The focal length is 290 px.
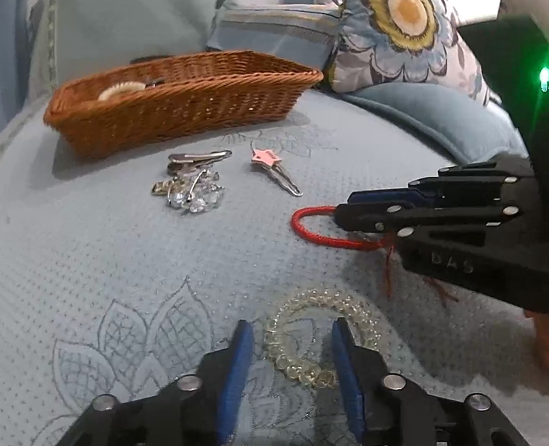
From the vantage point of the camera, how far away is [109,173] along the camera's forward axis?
215 millimetres

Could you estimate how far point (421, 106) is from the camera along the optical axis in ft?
1.361

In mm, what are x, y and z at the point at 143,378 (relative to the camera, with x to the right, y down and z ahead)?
(-56, 63, 99)

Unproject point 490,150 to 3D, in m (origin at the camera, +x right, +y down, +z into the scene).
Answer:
(0.354, -0.134, 0.374)

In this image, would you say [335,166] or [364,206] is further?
[335,166]

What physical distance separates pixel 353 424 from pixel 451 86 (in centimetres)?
71.9

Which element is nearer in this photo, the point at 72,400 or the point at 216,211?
the point at 72,400

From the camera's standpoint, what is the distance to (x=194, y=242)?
6.35 inches

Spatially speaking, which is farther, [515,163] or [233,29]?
[233,29]

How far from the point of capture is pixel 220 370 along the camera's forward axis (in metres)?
0.078

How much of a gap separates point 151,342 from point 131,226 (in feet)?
0.270

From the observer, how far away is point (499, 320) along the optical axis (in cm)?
13.3

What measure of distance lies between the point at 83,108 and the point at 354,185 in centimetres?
22.7

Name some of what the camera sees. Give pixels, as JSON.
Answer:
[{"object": "clear beaded bracelet", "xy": [318, 337]}]

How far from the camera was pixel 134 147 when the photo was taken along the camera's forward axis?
0.252 metres

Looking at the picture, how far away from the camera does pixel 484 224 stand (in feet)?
0.323

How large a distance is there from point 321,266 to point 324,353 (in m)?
0.051

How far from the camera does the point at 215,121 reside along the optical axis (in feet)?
0.926
